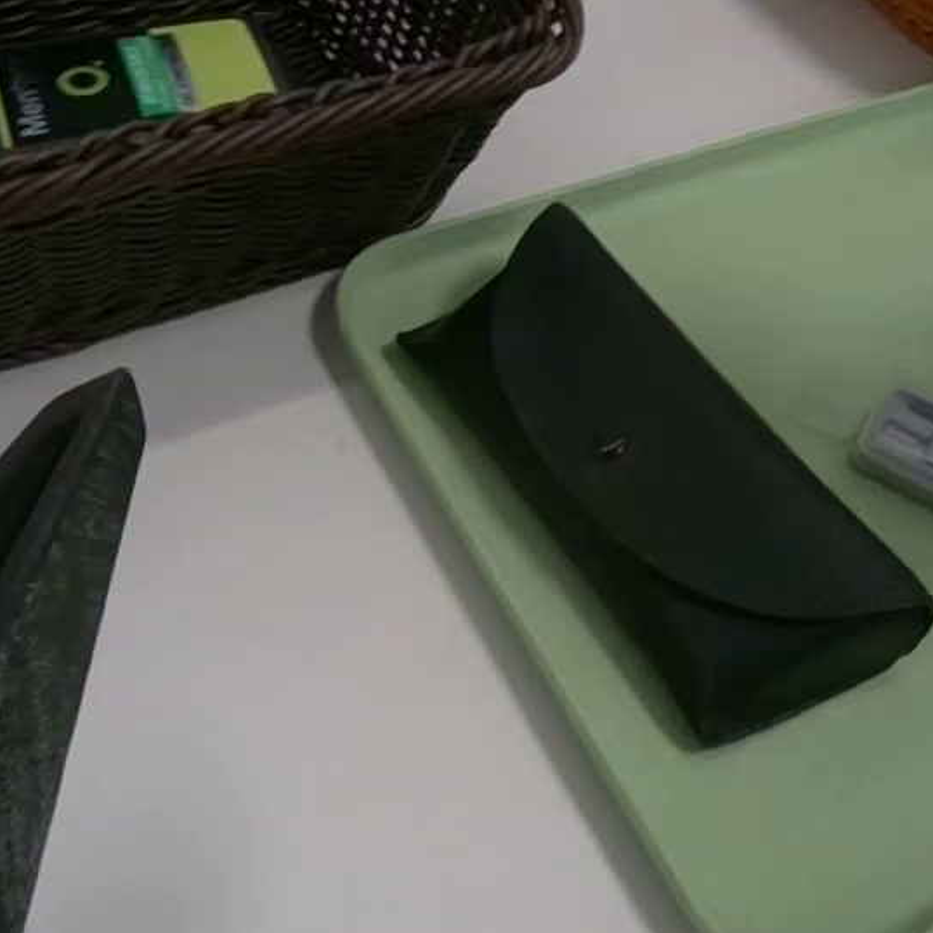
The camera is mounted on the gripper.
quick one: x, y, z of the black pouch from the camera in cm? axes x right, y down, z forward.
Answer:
8.1, 4.5, 28.7
